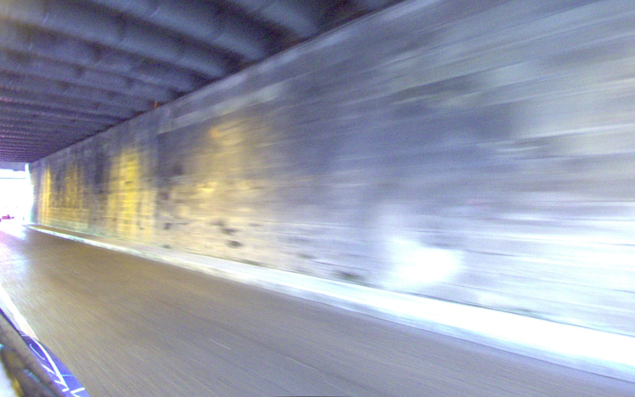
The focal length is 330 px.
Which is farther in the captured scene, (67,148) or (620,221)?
(67,148)

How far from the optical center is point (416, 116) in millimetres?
4521

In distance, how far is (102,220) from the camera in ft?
44.0

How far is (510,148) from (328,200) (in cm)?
275

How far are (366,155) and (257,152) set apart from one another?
8.80 feet

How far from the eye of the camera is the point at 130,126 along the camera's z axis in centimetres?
1169

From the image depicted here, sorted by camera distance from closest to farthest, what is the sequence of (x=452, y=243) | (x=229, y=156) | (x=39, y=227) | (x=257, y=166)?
(x=452, y=243) → (x=257, y=166) → (x=229, y=156) → (x=39, y=227)

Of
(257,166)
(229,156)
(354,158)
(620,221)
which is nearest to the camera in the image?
(620,221)

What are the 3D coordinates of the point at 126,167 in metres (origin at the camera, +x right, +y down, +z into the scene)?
(-6.68, -1.04, 11.82)

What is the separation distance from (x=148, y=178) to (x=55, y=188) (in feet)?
43.7

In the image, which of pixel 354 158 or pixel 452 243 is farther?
pixel 354 158

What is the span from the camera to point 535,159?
3634 mm

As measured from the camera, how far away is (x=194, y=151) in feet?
28.2

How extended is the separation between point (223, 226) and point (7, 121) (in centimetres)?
1177

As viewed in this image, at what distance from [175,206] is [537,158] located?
27.7 feet

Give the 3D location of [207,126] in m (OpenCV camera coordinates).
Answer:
(-2.62, -1.71, 8.23)

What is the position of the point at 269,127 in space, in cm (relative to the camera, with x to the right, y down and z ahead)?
(-86, -137, 662)

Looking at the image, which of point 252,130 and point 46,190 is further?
point 46,190

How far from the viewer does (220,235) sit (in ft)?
25.2

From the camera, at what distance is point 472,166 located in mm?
4054

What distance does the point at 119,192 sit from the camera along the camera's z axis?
40.0 ft

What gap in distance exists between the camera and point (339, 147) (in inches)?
215

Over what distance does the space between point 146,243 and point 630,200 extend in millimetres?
11216
